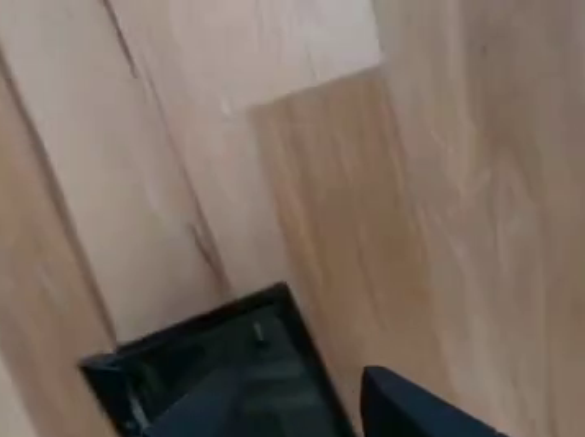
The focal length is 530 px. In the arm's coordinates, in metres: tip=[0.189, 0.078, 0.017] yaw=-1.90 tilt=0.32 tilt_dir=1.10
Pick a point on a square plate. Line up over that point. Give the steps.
Square plate: at (289, 393)
Spot straight below the gripper: (334, 330)
Offset right in the image ≈ -0.009 m
Offset up in the image ≈ -0.015 m
Image right, in the arm's axes = (cos(yaw), sin(yaw)) = (cos(-1.90), sin(-1.90)) = (-0.323, -0.946)
Image up, in the arm's axes = (-sin(yaw), cos(yaw)) = (0.946, -0.323)
Move = offset right × image right + offset up × image up = -0.009 × (-0.323, -0.946) + (-0.015) × (0.946, -0.323) = (-0.011, 0.013) m
Target = tip + move = (0.189, 0.078) + (-0.011, 0.013) = (0.178, 0.091) m
Distance to move = √((-0.011)² + 0.013²) = 0.017 m
Already lined up (within 0.02 m)? 0.017 < 0.02, so yes
